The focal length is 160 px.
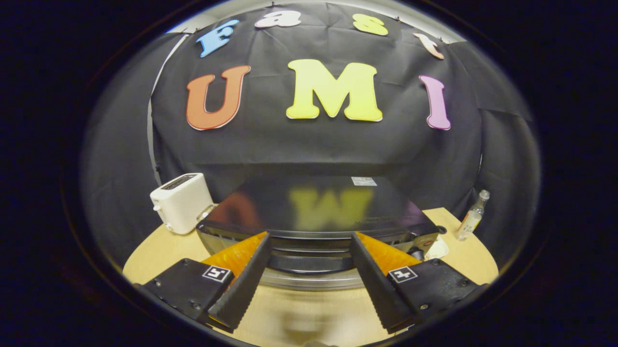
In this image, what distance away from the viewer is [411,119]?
1.518 ft

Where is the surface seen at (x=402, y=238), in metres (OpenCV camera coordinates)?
(0.103, 0.083, 0.144)

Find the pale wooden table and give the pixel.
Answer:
[159, 250]

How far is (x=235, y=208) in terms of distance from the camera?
20.1 centimetres

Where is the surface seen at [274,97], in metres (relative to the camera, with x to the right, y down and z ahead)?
(-0.130, -0.301, 0.446)

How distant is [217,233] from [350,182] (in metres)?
0.251

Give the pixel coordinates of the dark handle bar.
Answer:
(311, 262)

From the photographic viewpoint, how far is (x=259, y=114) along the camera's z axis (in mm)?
456

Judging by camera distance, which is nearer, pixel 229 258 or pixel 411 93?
pixel 229 258

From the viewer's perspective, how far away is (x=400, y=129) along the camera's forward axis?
0.478 m

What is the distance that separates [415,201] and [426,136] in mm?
318

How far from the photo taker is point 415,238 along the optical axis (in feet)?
0.447

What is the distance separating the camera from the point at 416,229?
14.5cm

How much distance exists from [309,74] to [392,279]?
603 millimetres

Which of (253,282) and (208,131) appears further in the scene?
(208,131)

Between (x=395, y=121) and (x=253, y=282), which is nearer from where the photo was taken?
(x=253, y=282)

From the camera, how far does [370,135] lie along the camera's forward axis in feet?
1.598

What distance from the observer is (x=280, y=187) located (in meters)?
0.284

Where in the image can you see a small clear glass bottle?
[472, 217]

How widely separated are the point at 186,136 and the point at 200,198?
0.997 feet
